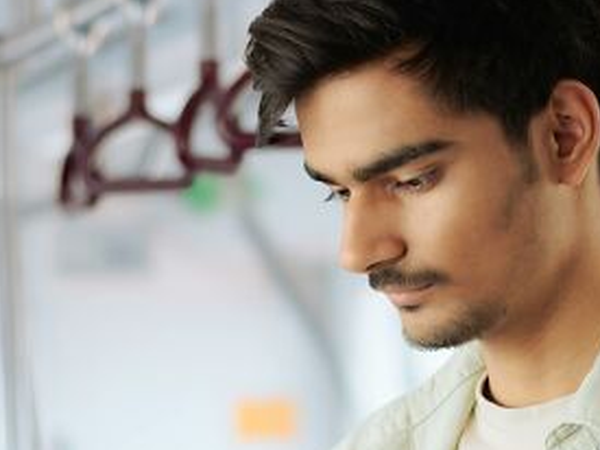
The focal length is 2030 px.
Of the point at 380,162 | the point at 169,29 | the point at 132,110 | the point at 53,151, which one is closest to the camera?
the point at 380,162

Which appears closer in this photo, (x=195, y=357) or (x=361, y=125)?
(x=361, y=125)

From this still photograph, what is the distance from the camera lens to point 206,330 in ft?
24.0

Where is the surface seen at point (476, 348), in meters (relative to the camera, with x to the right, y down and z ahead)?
(0.15, 0.11, 1.75)

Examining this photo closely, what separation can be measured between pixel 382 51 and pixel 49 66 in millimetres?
4078

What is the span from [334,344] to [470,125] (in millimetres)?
5767

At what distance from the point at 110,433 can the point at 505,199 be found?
575cm

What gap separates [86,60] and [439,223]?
1.47 m

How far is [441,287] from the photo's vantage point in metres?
1.51

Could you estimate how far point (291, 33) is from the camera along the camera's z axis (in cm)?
154

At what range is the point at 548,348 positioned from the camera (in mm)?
1605

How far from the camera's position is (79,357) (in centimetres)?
718

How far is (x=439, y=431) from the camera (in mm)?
1712

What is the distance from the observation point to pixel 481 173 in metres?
1.51

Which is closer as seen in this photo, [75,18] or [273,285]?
[75,18]

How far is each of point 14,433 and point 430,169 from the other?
4.83 feet

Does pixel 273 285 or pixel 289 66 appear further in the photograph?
pixel 273 285

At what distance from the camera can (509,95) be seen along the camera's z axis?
151cm

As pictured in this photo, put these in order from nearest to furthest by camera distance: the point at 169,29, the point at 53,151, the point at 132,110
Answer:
1. the point at 132,110
2. the point at 169,29
3. the point at 53,151

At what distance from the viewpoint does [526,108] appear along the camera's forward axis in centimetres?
152

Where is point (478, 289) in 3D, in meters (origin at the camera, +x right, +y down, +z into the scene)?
(0.13, 0.05, 1.52)

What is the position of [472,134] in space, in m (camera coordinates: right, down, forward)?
(0.13, -0.07, 1.51)

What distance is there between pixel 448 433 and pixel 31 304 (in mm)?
5592
